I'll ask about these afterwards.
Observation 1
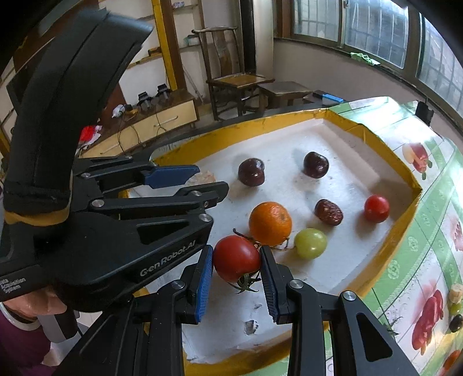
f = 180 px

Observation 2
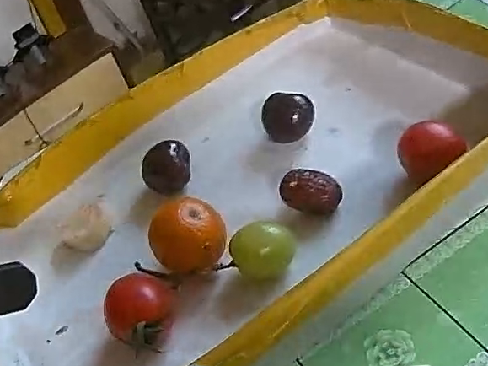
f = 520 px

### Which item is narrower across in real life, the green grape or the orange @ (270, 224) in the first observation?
green grape

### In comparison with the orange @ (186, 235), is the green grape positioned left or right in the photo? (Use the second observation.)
right

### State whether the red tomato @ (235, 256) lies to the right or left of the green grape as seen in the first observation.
left

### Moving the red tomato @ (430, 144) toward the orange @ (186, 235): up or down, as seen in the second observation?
down

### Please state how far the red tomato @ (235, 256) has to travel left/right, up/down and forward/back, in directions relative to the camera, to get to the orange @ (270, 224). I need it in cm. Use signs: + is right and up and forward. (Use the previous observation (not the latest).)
[+2.7, +1.7, +2.4]

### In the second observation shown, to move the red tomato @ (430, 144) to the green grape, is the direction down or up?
down

